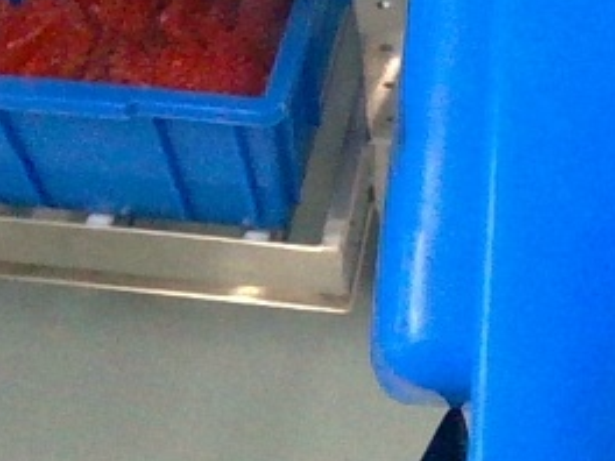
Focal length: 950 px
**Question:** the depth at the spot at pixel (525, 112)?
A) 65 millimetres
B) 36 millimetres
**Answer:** A

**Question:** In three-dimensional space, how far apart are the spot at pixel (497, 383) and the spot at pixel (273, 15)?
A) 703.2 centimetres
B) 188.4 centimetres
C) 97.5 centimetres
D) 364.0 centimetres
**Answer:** C

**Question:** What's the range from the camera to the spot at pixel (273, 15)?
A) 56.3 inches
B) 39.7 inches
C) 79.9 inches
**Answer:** B

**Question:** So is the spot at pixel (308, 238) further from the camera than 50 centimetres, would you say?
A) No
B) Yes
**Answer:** B

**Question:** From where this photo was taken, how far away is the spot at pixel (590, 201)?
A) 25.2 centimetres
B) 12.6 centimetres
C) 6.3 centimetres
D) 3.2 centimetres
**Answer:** C

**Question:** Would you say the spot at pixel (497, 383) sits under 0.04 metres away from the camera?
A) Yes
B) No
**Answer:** B

